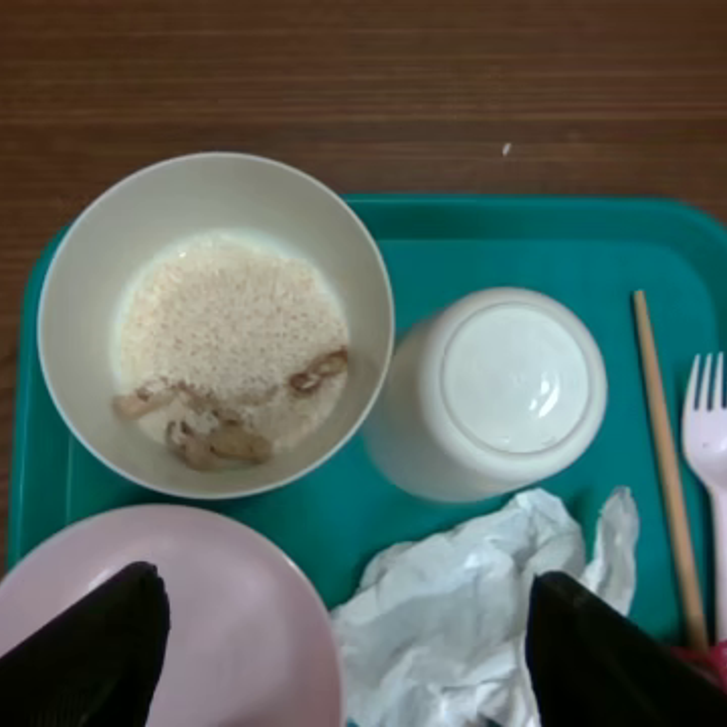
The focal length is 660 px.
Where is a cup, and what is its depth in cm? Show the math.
Pixel: (483, 421)
Endpoints: (440, 314), (525, 484)
Size in the image = sqrt((525 - 440)**2 + (484 - 314)**2) = 190 px
True size ~ 5.4 cm
Distance = focal length * true size / size in the image = 660 * 5.4 / 190 = 18.8 cm
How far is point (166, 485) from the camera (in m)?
0.214
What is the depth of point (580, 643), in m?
0.075
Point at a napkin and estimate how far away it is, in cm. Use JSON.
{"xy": [431, 625], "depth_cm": 24.3}
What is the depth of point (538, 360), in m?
0.189
